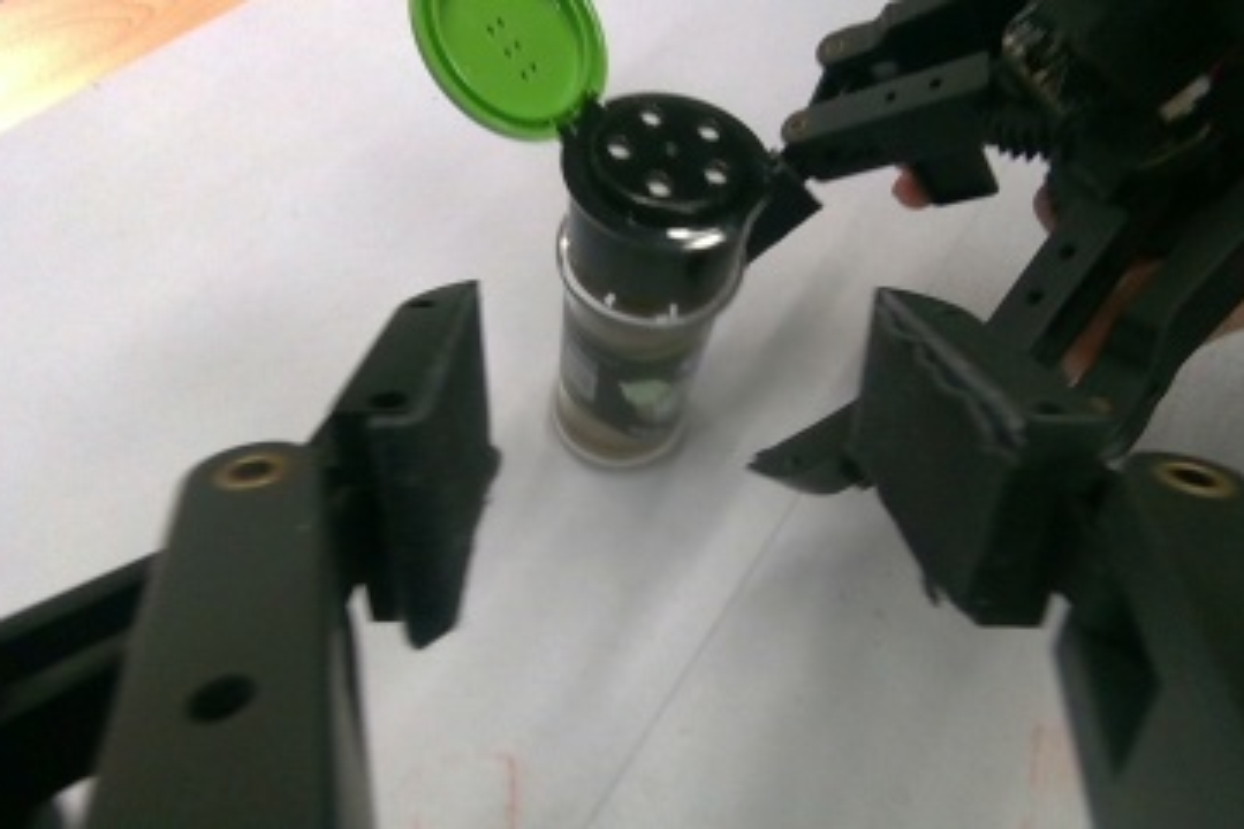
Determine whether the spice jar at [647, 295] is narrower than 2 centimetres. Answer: No.
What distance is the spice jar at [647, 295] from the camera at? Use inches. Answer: 6.0 inches.
